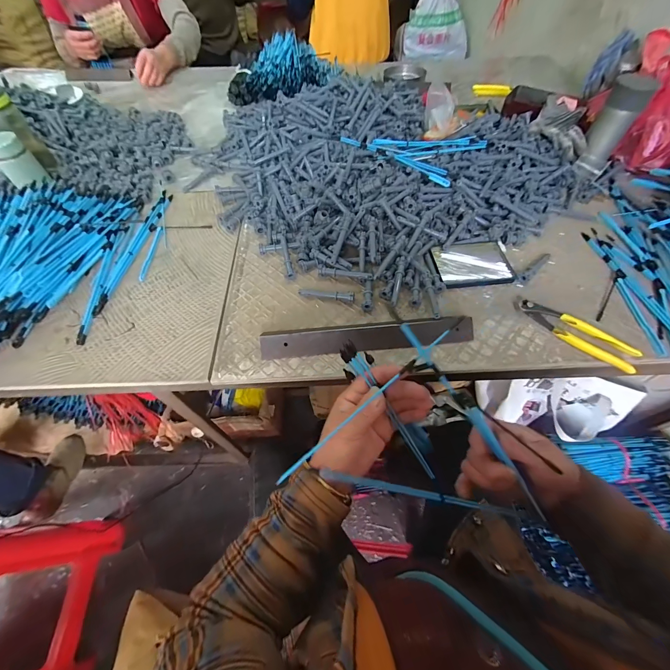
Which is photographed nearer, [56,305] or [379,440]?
[379,440]

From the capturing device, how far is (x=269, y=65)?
88.9cm

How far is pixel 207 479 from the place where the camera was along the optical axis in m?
1.06

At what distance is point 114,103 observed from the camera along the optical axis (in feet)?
2.98

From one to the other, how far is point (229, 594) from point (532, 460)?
305 millimetres

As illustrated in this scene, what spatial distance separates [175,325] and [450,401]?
0.84 meters

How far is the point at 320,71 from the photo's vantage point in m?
0.92

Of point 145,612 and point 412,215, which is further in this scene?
point 145,612

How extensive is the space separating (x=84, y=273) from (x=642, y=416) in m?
1.24

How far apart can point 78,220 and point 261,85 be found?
0.66m

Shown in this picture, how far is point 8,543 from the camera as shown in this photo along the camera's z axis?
2.261 feet

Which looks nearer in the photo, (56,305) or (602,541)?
(602,541)

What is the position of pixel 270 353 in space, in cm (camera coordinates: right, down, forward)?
(-9.6, 2.6, 46.1)

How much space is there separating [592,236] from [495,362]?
0.36 m

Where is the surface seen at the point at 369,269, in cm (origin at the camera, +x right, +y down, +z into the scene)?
(6.1, -11.6, 54.8)

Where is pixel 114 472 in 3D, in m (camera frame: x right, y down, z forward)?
(-0.780, 0.484, 1.106)

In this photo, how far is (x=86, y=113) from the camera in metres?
0.81

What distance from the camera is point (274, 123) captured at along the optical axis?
0.76 m

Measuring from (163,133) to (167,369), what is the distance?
27.45 inches

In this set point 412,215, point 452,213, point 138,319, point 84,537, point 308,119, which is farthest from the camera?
point 84,537

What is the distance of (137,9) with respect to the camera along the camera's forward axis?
41.84 inches

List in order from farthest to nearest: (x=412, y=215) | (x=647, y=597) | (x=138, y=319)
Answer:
(x=412, y=215) > (x=138, y=319) > (x=647, y=597)

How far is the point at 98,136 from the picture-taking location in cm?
75.3
